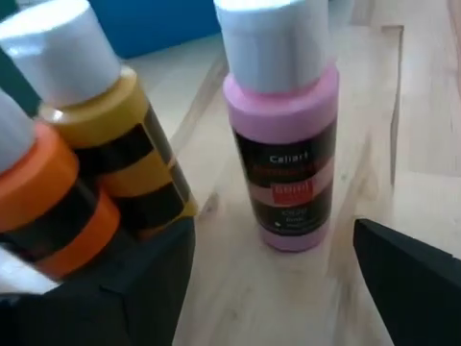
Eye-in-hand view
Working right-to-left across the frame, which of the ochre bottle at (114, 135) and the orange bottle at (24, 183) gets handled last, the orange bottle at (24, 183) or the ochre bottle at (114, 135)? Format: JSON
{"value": "the orange bottle"}
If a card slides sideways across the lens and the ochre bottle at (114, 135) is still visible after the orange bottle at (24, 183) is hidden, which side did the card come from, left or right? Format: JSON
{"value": "left"}
